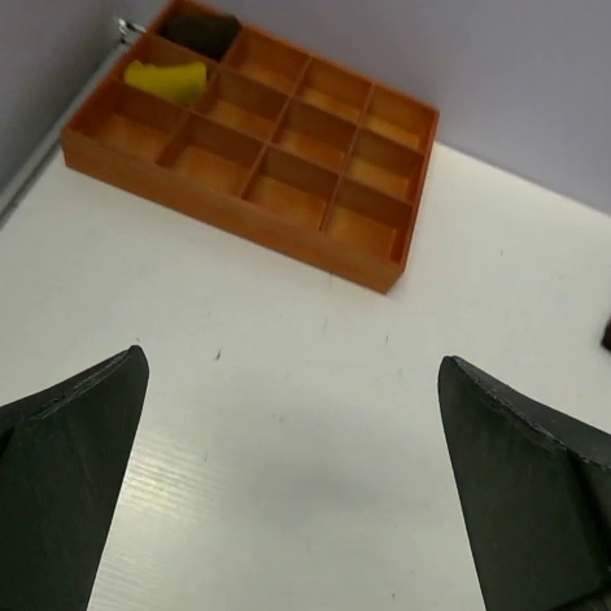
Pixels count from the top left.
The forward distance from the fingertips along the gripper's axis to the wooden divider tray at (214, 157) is 15.3 inches.
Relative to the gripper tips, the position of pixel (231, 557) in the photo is lower.
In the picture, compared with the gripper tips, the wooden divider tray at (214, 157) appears higher.
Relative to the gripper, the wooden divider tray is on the left.
